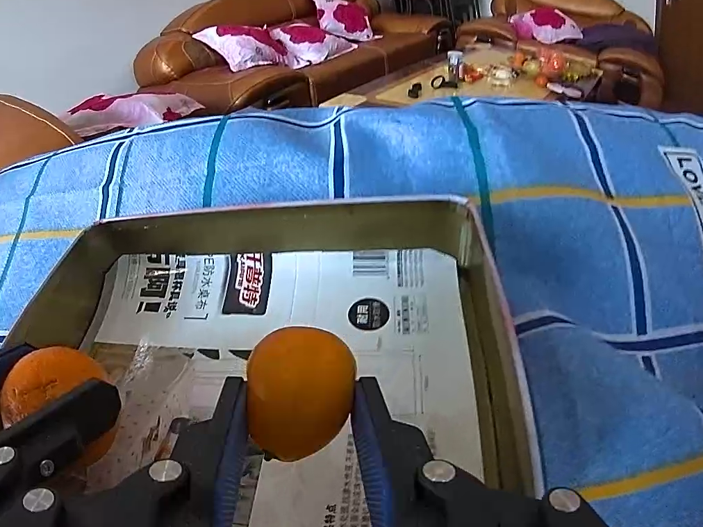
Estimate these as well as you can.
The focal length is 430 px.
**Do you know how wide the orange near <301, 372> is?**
1.1 inches, roughly.

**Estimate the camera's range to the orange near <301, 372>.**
That's 4.4 inches.

